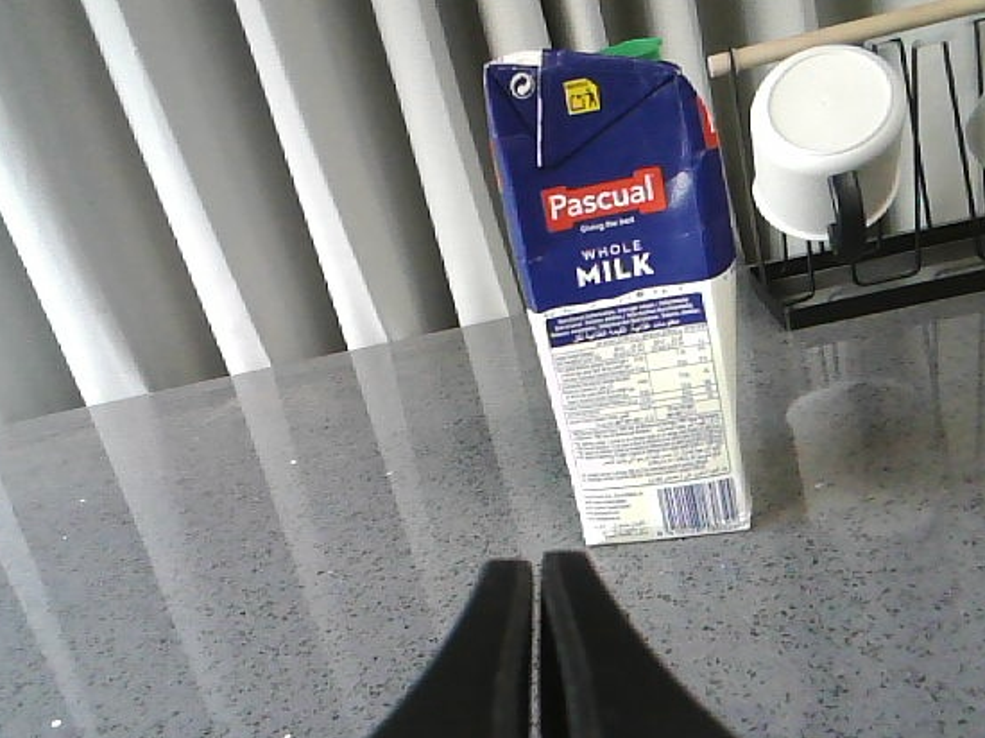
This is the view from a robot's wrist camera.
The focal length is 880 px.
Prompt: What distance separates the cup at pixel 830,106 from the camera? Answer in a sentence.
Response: The cup at pixel 830,106 appears at a camera distance of 523 mm.

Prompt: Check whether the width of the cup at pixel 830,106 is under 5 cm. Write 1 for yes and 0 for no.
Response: 0

